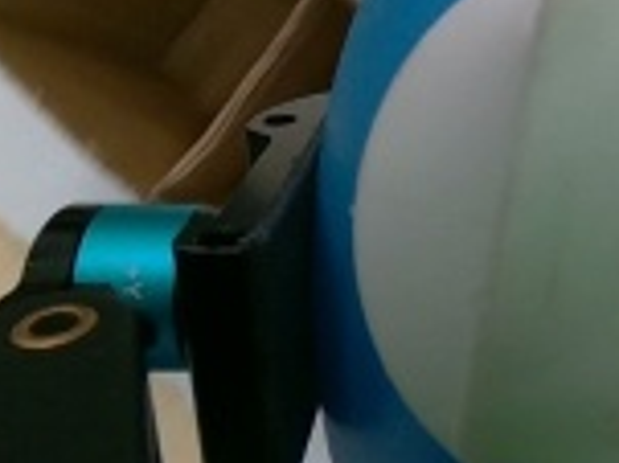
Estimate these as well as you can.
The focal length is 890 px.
depth to point (260,309): 82 mm
depth to point (51,186): 510 mm
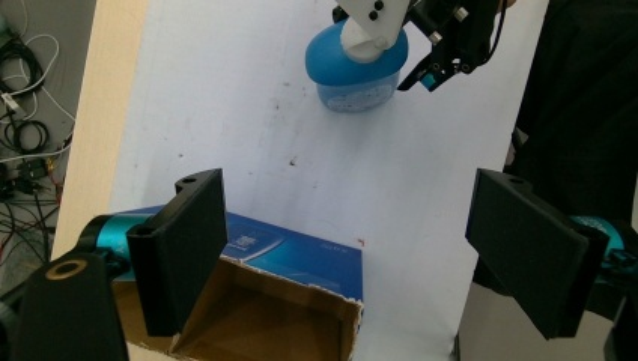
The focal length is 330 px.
depth to point (167,151): 448 mm
depth to point (571,54): 410 mm
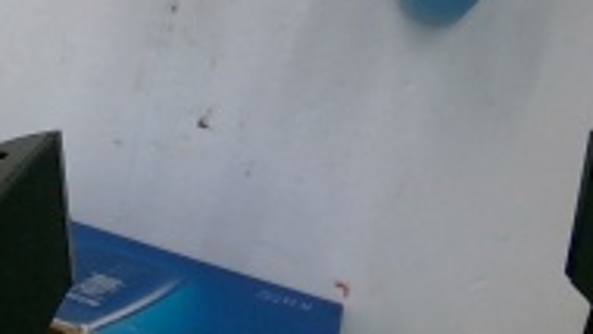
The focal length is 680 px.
depth to point (45,17): 435 mm
depth to point (366,316): 432 mm
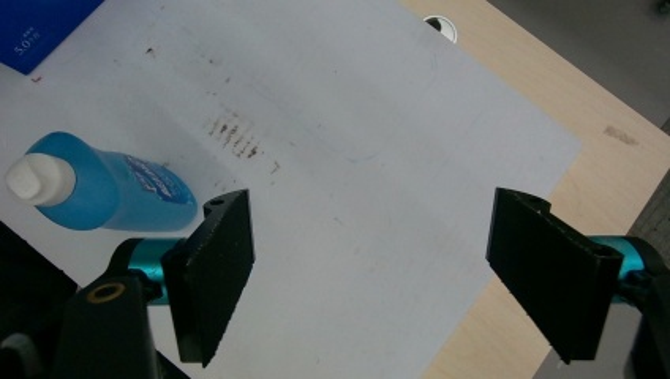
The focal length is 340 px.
depth to point (435,217): 406 mm
depth to point (582,351): 71 mm
